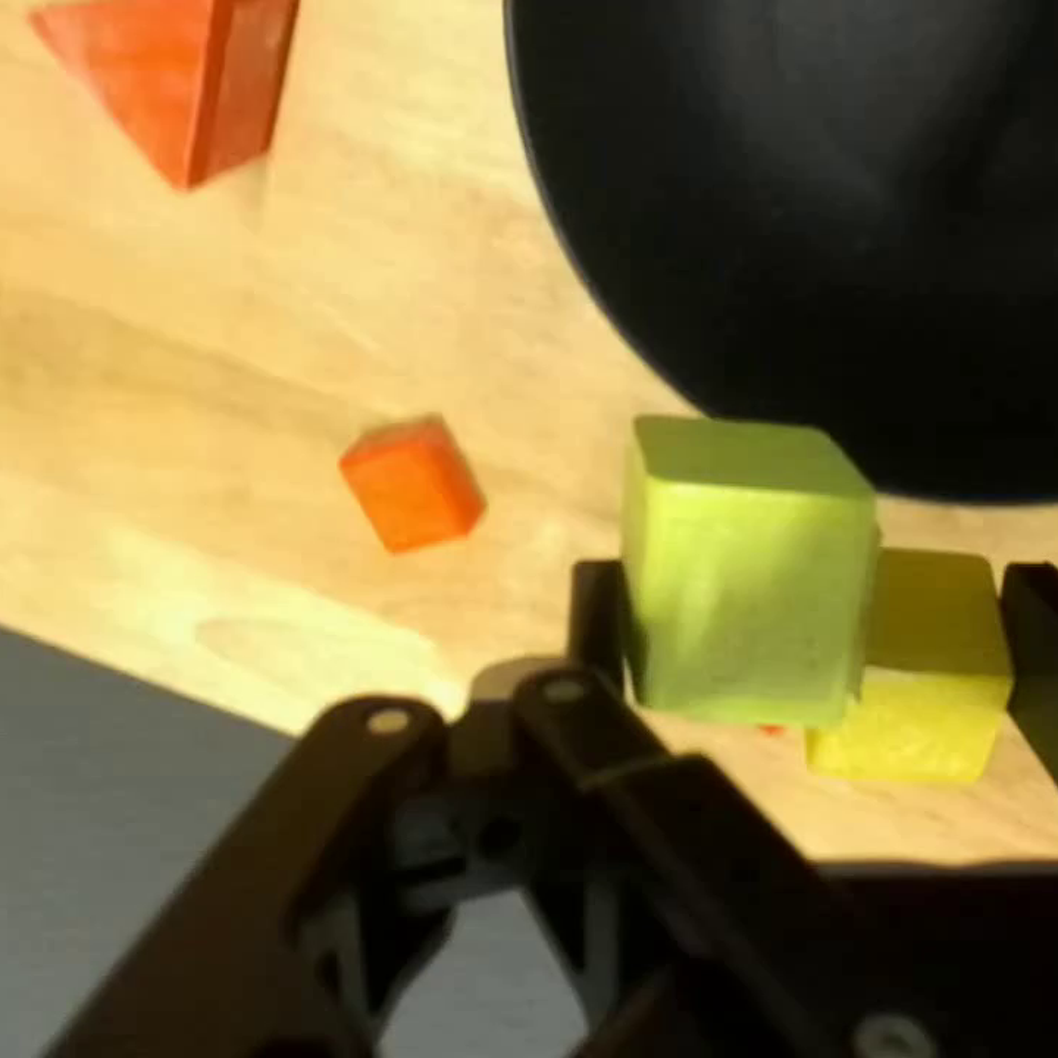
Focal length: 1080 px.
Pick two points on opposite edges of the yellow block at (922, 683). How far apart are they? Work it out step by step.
Real size ~ 3.9 cm
Edges: (884, 779), (975, 556)
Size in the image = sqrt((975 - 884)**2 + (779 - 556)**2) = 241 px
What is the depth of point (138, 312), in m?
0.307
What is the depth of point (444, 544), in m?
0.331
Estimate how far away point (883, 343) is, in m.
0.238
